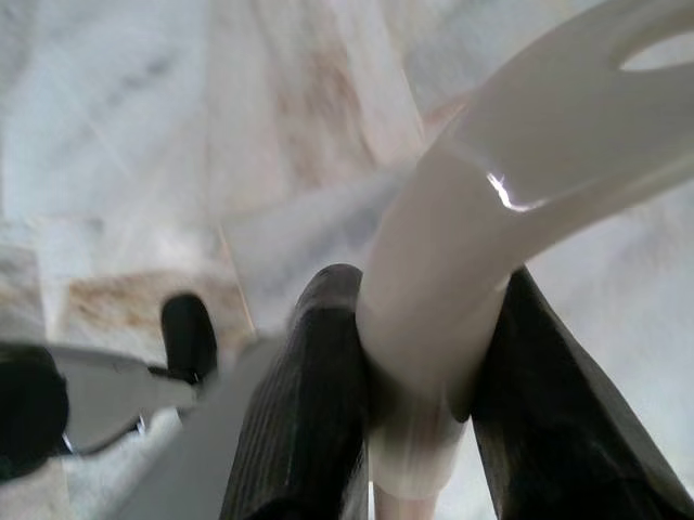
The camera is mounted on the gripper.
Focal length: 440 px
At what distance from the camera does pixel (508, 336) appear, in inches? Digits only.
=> 2.6
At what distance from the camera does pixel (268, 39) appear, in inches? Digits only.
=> 24.9
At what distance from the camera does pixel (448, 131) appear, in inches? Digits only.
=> 2.9
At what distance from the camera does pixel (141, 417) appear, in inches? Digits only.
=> 16.7
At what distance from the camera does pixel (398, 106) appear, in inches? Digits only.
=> 24.6
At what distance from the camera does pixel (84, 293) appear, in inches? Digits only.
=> 25.5
